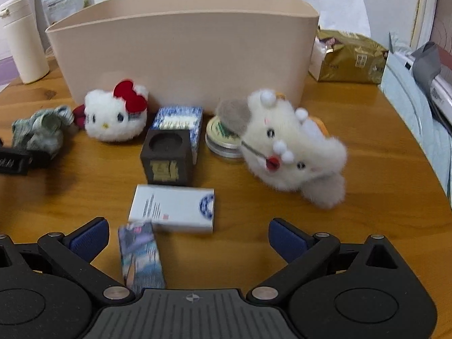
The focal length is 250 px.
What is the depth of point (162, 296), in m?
0.056
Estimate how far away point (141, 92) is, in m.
0.223
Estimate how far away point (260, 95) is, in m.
0.178
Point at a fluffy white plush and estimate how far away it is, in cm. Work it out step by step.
Position in the image: (107, 123)
Endpoints: (110, 141), (117, 97)
Span in pixels = √((117 − 110)² + (141 − 97)²) = 45 px
Actual span ≈ 4.1 cm
Distance = focal length × actual span / span in pixels = 250 × 4.1 / 45 = 22.8 cm
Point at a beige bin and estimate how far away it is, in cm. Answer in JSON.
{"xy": [201, 47], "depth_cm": 19.7}
